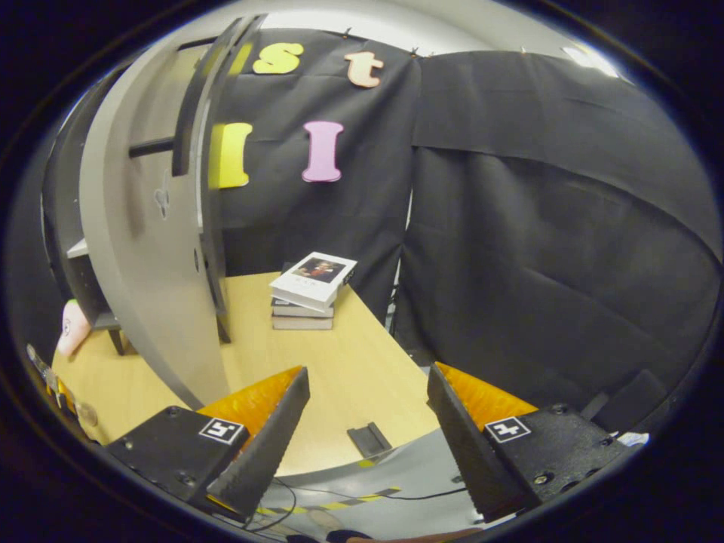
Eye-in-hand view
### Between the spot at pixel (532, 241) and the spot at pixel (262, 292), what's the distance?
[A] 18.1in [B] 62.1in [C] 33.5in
C

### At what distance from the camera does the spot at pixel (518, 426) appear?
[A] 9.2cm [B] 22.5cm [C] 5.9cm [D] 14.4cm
C

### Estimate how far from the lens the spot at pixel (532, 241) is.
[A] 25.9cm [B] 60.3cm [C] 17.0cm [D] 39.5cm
B

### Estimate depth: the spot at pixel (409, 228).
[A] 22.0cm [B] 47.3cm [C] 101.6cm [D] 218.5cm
C

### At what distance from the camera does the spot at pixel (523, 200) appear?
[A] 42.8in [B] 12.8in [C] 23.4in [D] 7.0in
C

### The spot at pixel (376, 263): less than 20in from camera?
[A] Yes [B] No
B

